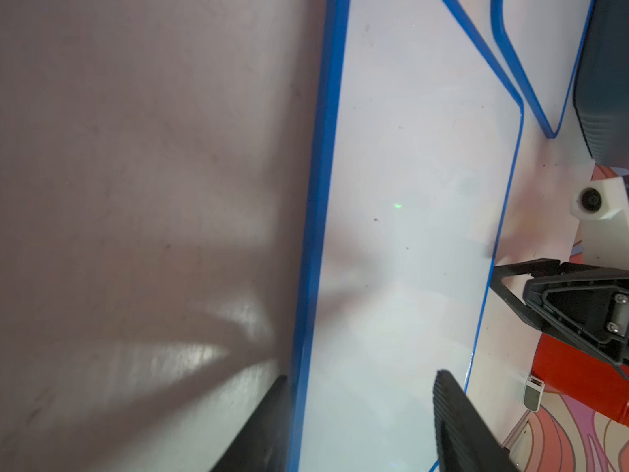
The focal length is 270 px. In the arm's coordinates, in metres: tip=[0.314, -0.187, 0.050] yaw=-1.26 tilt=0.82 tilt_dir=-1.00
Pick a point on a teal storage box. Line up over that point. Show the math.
Teal storage box: pixel (624, 84)
Where the gripper would land: (303, 351)
Gap right in the picture: about 0.385 m
Gap up in the picture: about 0.144 m
Picture right, in the arm's axes = (cos(yaw), sin(yaw)) = (cos(-1.26), sin(-1.26)) = (0.306, -0.952)
Picture up, in the arm's axes = (-sin(yaw), cos(yaw)) = (0.952, 0.306)
Move = gap right * picture right + gap up * picture up = 0.385 * (0.306, -0.952) + 0.144 * (0.952, 0.306) = (0.255, -0.322) m
Goal = tip + move = (0.314, -0.187) + (0.255, -0.322) = (0.569, -0.509) m
Distance to move = sqrt(0.255^2 + (-0.322)^2) = 0.411 m
Lined up before the move (within 0.02 m)? 0.411 >= 0.02, so no
